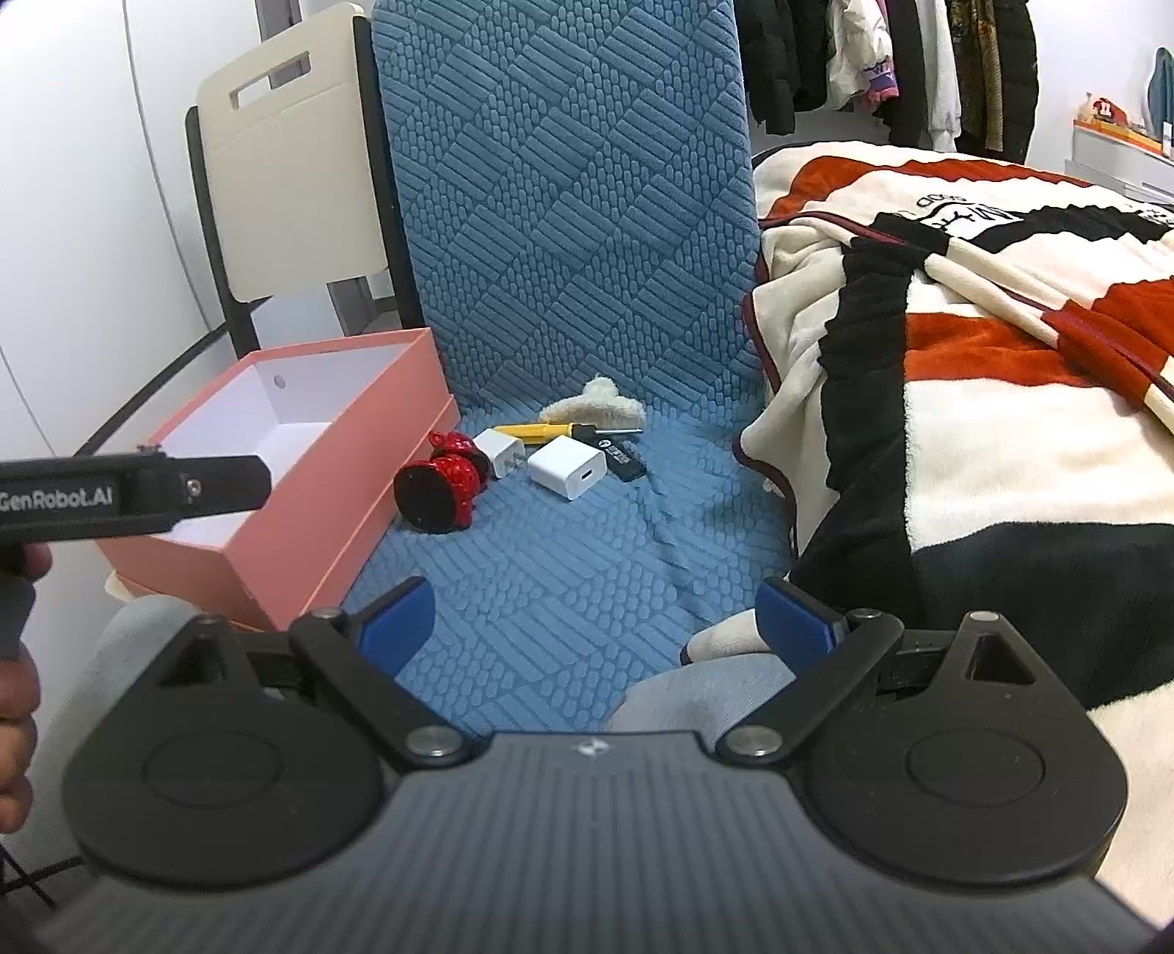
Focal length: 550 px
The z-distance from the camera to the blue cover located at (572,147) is 17.8 in.
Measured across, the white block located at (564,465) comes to 2.4 in.
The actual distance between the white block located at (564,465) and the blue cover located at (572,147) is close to 11.7 in.
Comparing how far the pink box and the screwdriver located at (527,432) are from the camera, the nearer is the screwdriver.
